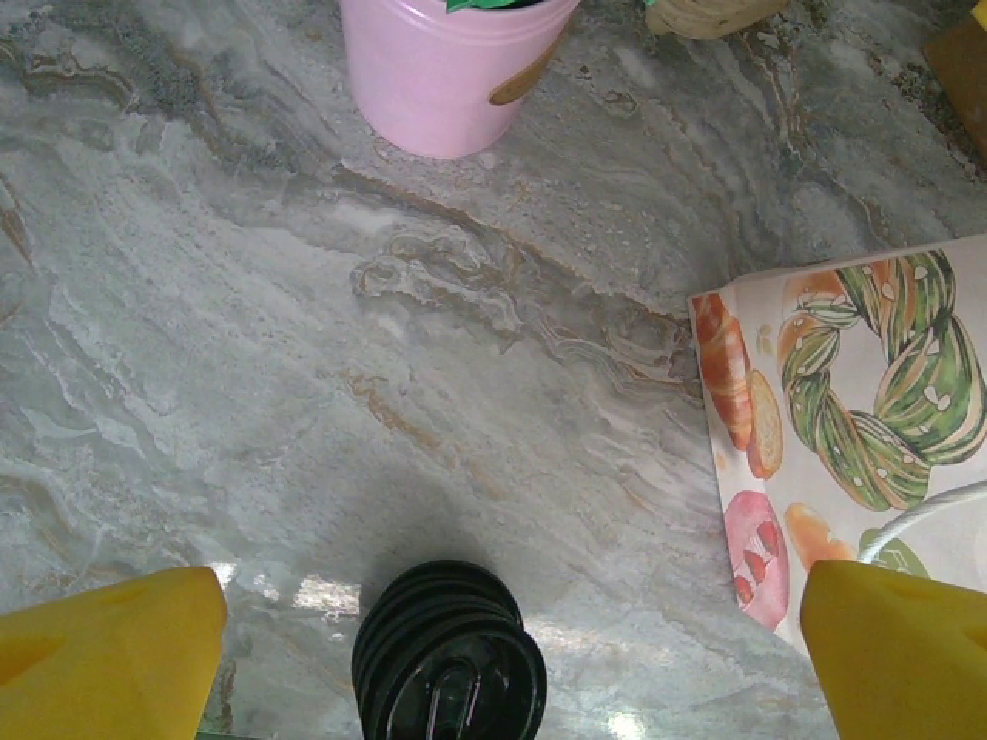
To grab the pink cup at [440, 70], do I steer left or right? left
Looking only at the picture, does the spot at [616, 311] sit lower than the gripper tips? no
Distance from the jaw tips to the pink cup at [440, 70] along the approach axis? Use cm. 21.1 cm
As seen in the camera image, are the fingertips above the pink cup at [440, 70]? no
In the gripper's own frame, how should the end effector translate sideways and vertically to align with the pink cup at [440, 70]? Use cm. left 2.9 cm and up 7.7 cm
